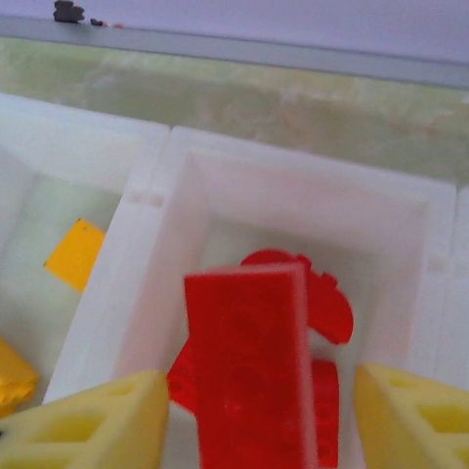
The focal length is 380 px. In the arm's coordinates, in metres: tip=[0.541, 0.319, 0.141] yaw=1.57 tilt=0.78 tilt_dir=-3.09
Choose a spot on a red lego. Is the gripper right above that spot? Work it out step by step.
Red lego: pixel (250, 362)
Spot straight below the gripper: (260, 384)
Error right in the picture ≈ -0.001 m
Error up in the picture ≈ 0.005 m
Picture right, in the arm's axes = (cos(yaw), sin(yaw)) = (cos(1.57), sin(1.57)) = (0.001, 1.000)
Picture up, in the arm's axes = (-sin(yaw), cos(yaw)) = (-1.000, 0.001)
Move = error right × picture right + error up × picture up = -0.001 × (0.001, 1.000) + 0.005 × (-1.000, 0.001) = (-0.005, -0.001) m
Target = tip + move = (0.541, 0.319) + (-0.005, -0.001) = (0.536, 0.318) m
Distance to move = √((-0.005)² + (-0.001)²) = 0.005 m
Lined up (within 0.02 m)? 0.005 < 0.02, so yes
